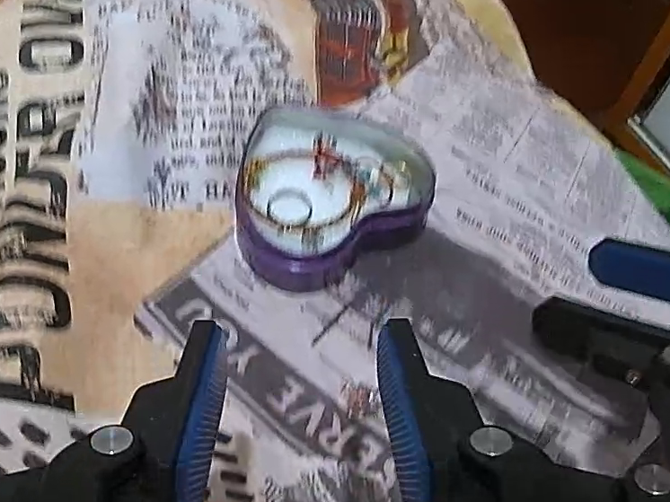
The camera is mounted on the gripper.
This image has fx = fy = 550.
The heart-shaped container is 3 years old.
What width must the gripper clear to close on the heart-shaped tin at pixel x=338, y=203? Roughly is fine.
Best guess: 91 mm.
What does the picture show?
The picture shows a gripper in front of an open heart-shaped container holding small trinkets, on a newspaper-print surface.
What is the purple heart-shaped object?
It is an open container with small trinkets inside.
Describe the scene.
An open heart-shaped container with a purple outside and a pale inside sits on a surface covered with a newspaper-style print. Some ring-shaped and colorful small items are inside it. Black gripper fingers with ridged blue edges reach in from the bottom, and another dark and blue part is at the right.
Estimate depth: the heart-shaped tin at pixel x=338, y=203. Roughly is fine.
About 264 mm.
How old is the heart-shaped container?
The heart-shaped container is 3 years old.
